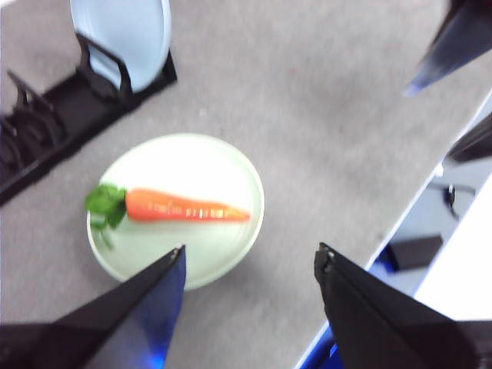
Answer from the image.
Tell me the gap between the fingertips and the carrot located at (108, 203). Measure in m. Number only. -> 0.31
Which way is the plate located at (192, 165) from the gripper, left or right? -> left
how far is the plate located at (192, 165) in front of gripper along the direction its pointing
Measure in m. Number only. -> 0.33
